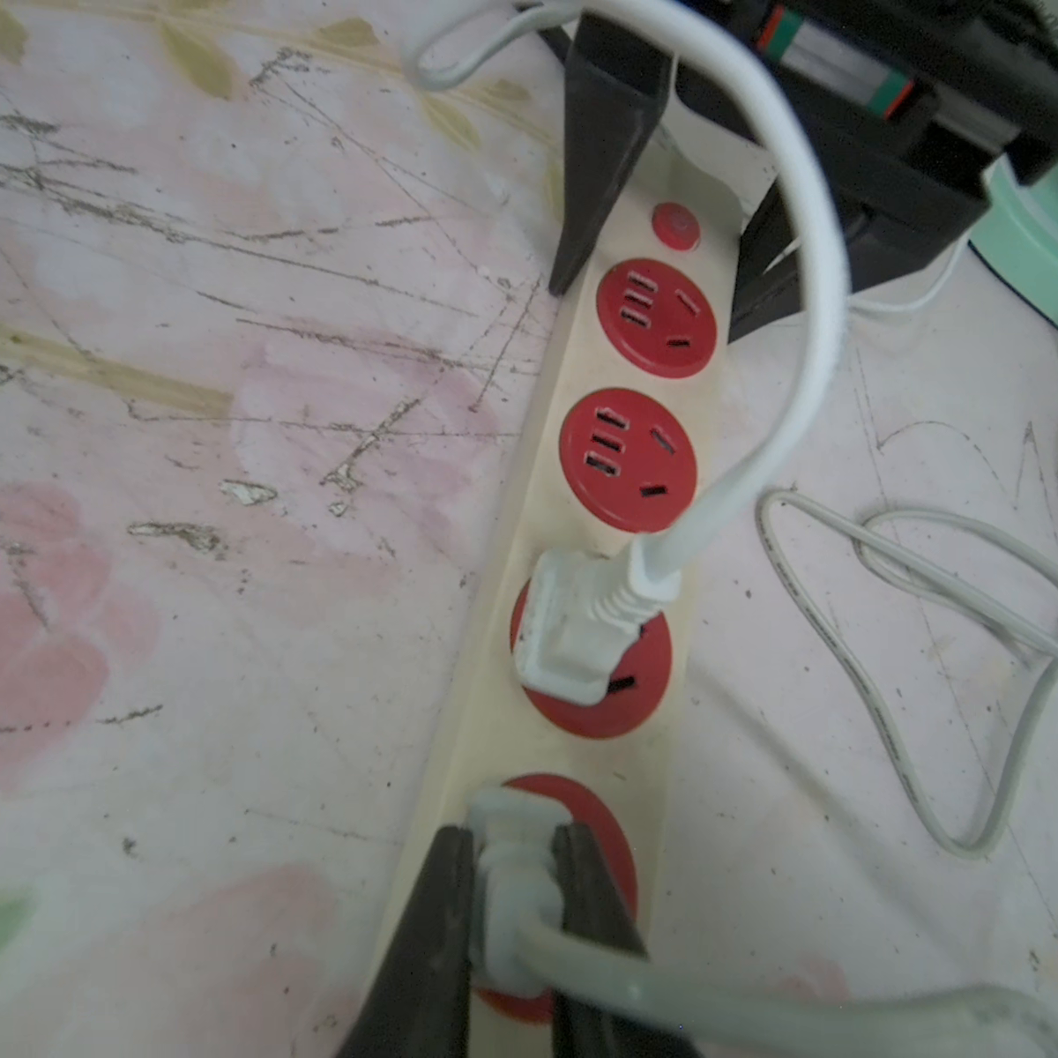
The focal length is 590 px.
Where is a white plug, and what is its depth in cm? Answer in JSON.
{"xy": [528, 861], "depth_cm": 8.3}
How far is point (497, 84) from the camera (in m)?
0.222
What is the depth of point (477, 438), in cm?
17.5
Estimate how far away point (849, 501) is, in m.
0.216
